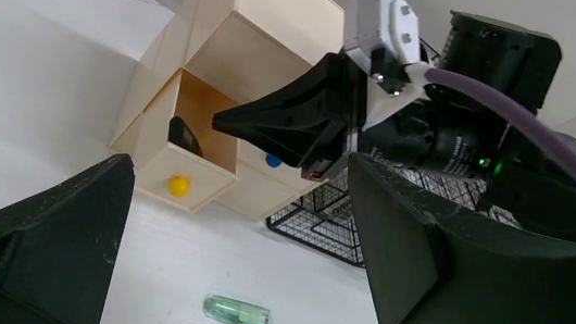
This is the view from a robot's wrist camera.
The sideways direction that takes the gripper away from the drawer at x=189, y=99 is right.
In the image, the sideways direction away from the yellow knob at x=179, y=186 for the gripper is right.
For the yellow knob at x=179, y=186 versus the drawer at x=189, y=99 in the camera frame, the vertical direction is down.
